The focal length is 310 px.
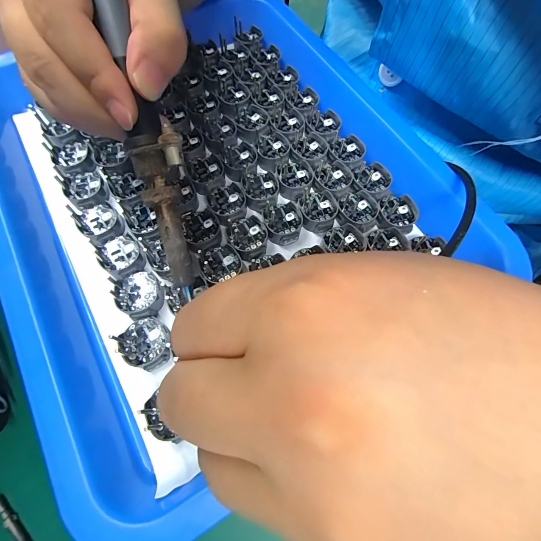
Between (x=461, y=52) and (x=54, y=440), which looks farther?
(x=461, y=52)

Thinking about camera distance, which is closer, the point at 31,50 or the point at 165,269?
the point at 31,50

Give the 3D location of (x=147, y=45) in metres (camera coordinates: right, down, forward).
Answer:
(-0.053, -0.098, 0.134)

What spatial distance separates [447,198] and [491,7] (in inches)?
3.74

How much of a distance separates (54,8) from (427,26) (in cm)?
18.1

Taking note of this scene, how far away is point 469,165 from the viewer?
0.727ft

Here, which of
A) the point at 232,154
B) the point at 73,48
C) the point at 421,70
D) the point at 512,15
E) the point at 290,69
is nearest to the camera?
the point at 73,48

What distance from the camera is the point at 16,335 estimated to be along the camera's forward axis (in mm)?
154

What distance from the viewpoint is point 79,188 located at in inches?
8.33

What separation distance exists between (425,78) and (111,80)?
17.9 cm

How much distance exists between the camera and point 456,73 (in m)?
0.176

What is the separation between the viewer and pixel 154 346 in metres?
0.174

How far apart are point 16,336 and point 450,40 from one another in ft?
0.898

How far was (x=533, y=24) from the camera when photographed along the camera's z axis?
146 millimetres

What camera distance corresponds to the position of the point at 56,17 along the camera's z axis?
0.400ft

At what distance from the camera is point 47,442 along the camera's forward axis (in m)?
0.138

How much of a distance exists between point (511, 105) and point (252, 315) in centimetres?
19.6

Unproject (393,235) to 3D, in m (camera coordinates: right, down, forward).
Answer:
(0.081, -0.023, 0.204)

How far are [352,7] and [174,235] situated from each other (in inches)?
9.39

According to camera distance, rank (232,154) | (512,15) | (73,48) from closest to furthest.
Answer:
(73,48)
(512,15)
(232,154)

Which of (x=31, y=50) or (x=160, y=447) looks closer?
(x=31, y=50)

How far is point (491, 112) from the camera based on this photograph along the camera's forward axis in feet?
0.582

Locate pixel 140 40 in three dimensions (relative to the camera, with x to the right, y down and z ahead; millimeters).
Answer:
(-57, -100, 134)
